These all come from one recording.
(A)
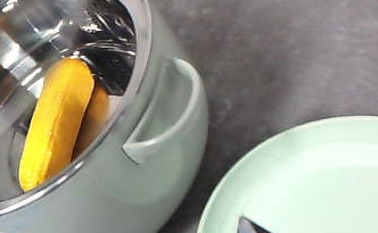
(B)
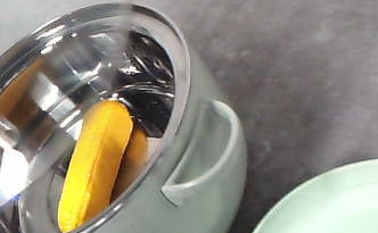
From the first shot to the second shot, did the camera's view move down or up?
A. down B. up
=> B
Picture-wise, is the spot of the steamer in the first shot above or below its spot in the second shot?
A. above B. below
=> A
